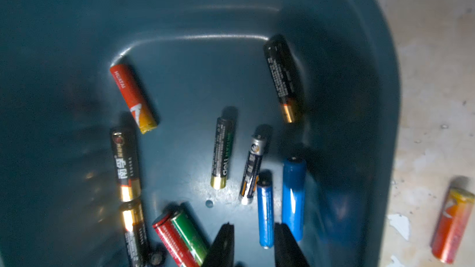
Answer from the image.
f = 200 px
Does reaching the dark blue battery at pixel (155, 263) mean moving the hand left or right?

left

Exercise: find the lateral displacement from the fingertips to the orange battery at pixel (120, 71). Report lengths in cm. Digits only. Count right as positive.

-7.6

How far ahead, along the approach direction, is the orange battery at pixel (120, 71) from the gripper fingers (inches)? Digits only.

2.2

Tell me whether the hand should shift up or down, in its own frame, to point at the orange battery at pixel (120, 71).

up

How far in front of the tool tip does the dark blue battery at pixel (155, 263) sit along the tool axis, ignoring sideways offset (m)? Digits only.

0.024

